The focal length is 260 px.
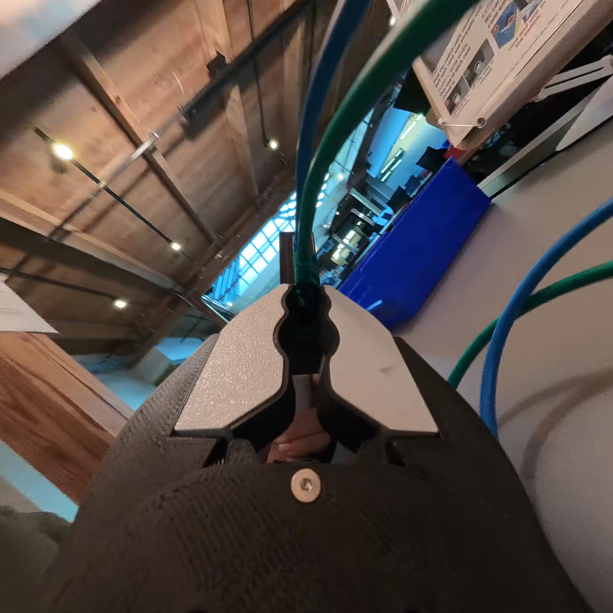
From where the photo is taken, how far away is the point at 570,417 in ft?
0.378

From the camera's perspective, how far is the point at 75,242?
2.702 metres

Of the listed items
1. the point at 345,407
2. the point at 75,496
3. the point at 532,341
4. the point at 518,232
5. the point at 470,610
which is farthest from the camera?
the point at 75,496

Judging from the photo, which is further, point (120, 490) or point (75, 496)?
point (75, 496)

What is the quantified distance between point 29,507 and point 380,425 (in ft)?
11.903

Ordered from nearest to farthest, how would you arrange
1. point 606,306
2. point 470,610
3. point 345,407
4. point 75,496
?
point 470,610 → point 345,407 → point 606,306 → point 75,496

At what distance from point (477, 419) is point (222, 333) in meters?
0.083

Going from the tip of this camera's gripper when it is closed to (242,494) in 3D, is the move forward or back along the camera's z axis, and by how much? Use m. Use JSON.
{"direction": "back", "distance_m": 0.096}

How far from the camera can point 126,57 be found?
2223 millimetres

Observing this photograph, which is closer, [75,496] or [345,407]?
[345,407]

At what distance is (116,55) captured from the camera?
2.158 meters

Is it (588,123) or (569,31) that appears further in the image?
(588,123)

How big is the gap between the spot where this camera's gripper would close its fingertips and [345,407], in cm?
8.4

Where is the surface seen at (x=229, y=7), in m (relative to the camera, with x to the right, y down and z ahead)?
(-0.790, -3.076, 2.645)

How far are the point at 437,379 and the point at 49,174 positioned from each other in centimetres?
350.5

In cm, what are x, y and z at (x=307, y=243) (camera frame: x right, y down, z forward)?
(0.0, -2.6, 10.5)

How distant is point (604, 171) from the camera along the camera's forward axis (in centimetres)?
22.4

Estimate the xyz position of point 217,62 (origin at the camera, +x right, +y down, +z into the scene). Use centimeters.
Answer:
(-91.9, -253.6, 266.9)

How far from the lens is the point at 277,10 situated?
3112 mm

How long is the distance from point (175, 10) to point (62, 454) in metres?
3.462

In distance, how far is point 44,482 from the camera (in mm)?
2359

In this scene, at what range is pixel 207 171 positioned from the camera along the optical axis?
399.0 centimetres

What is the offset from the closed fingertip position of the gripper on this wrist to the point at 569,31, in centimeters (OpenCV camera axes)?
(22.7, -23.0, 7.8)

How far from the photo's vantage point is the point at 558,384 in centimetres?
13.0

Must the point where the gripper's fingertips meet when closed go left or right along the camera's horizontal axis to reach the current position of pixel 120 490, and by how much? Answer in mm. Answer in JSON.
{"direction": "left", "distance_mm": 38}

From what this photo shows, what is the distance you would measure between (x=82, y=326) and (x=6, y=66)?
151.58 inches

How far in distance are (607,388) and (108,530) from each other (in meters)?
0.178
